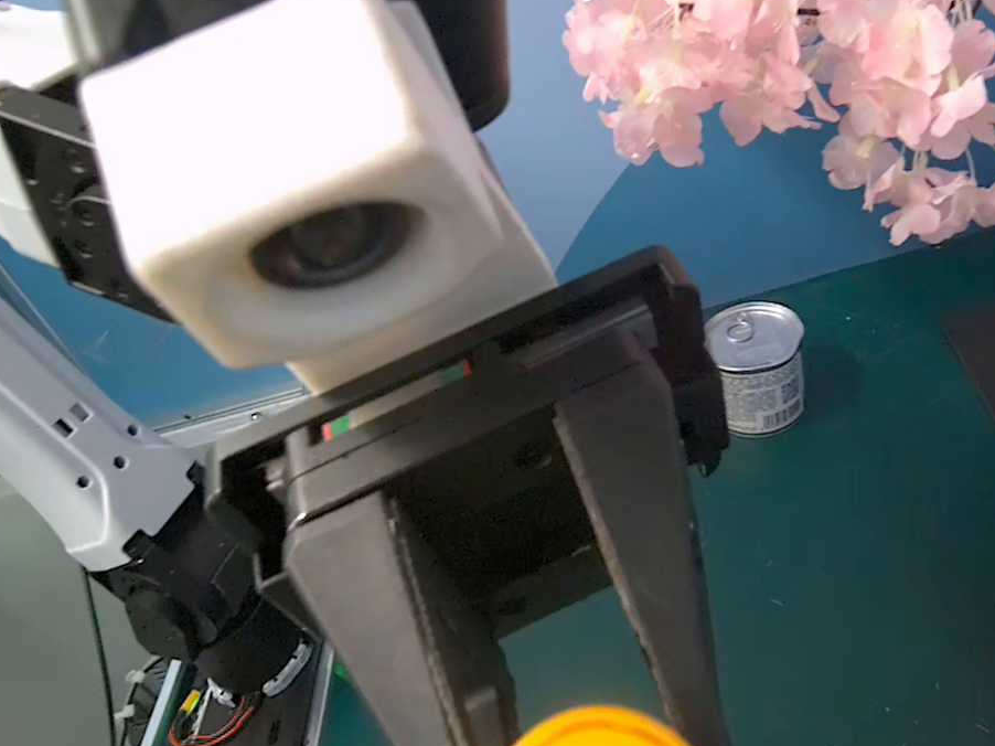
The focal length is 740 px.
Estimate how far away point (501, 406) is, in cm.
14.4
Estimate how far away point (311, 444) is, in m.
0.153
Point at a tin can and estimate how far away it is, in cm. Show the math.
Position in the image: (752, 333)
Edge pixels: (746, 302), (779, 430)
Span in pixels = √((779 − 746)² + (430 − 302)²) = 132 px
Physical span ≈ 9.9 cm
Distance = focal length × physical span ÷ span in pixels = 740 × 9.9 ÷ 132 = 55.5 cm
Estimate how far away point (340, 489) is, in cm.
14.4
